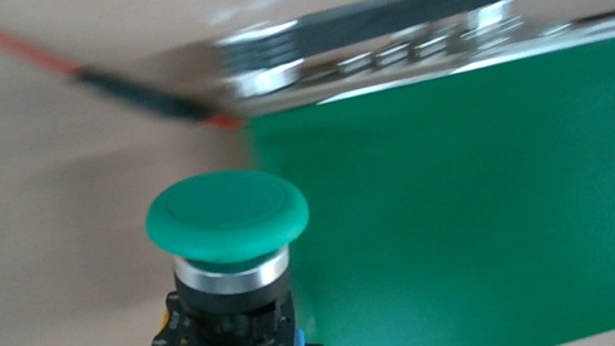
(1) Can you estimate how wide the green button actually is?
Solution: Approx. 0.037 m.
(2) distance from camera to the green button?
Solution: Approx. 0.109 m.
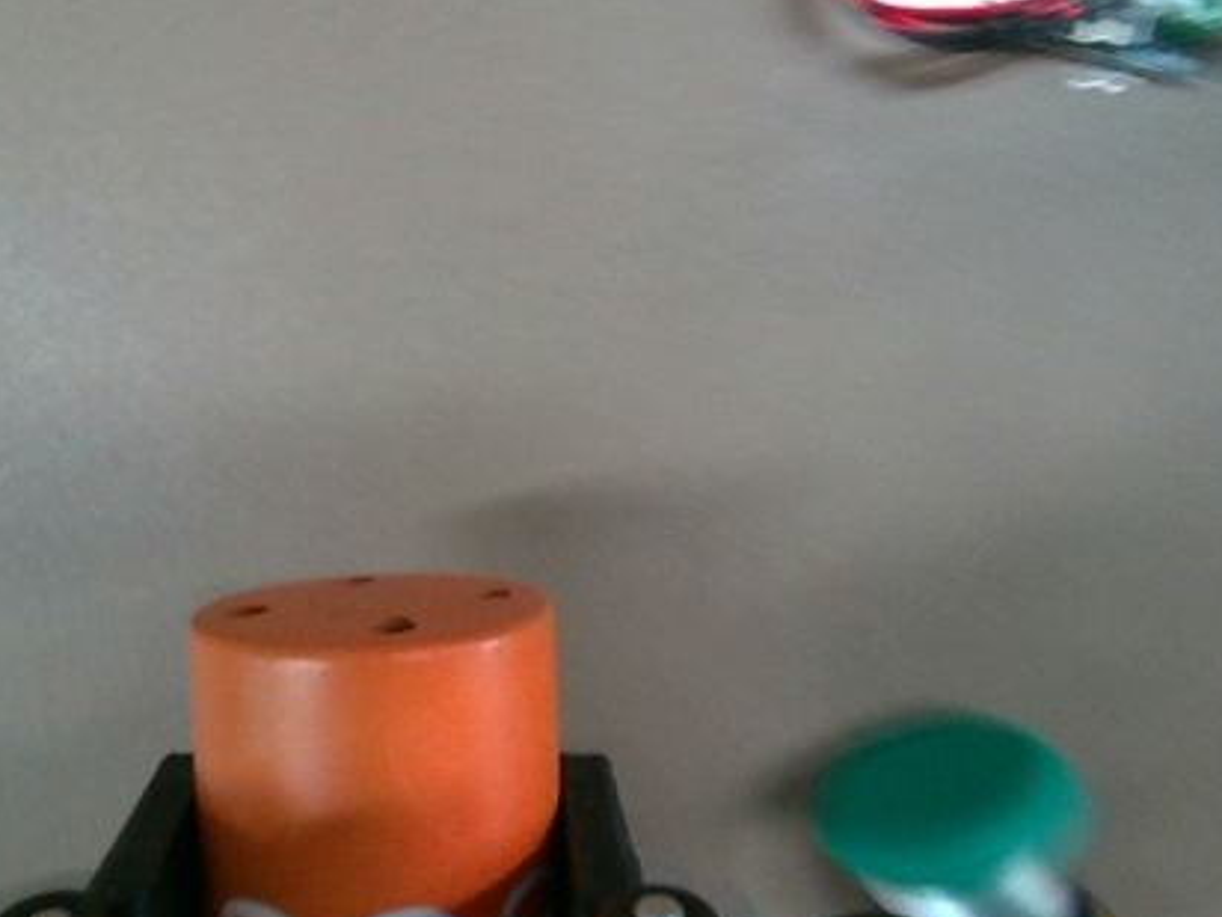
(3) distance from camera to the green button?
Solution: Approx. 0.174 m.
